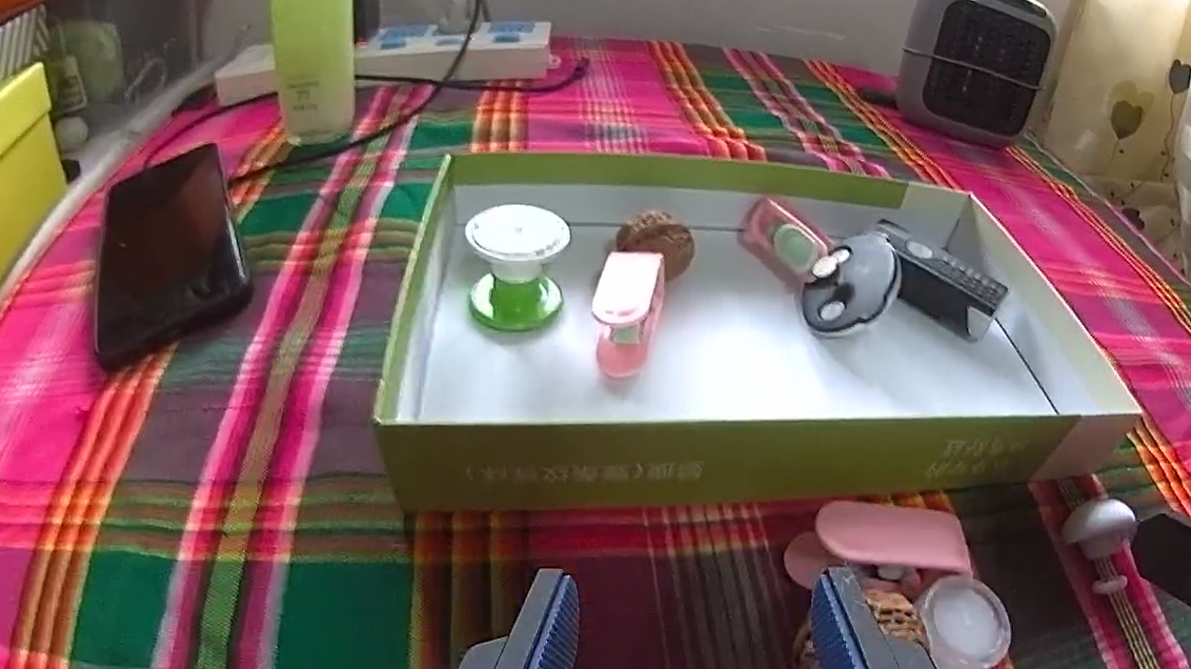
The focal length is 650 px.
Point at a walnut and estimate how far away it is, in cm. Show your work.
Pixel: (655, 237)
Edges: (625, 221), (692, 261)
Apparent size = sqrt((692 - 625)^2 + (261 - 221)^2) = 78 px
True size: about 2.9 cm
Depth = focal length * true size / apparent size = 650 * 2.9 / 78 = 24.2 cm
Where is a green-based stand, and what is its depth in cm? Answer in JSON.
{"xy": [515, 268], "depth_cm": 20.0}
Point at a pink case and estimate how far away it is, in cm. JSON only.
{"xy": [778, 237], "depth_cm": 25.1}
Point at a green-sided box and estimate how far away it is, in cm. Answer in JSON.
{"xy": [746, 454], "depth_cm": 16.4}
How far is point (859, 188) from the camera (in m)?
0.272
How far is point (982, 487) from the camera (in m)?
0.201
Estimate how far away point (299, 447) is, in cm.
17.0
